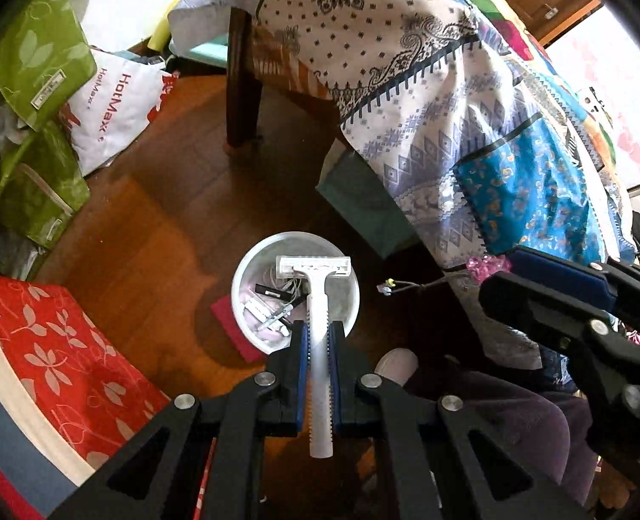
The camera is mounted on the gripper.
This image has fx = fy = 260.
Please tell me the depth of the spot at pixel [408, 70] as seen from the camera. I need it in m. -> 0.169m
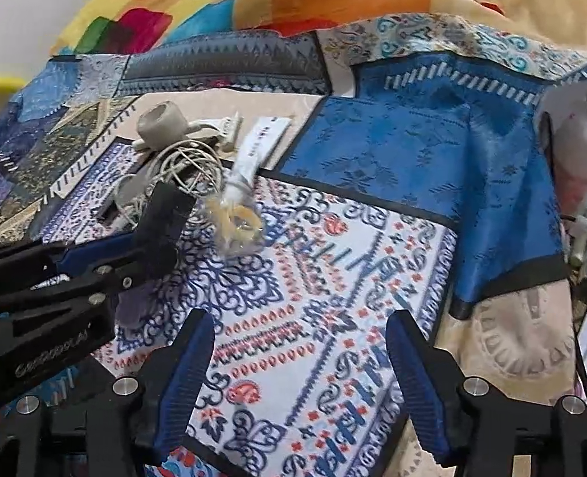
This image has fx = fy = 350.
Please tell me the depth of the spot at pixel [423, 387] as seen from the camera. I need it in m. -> 0.079m
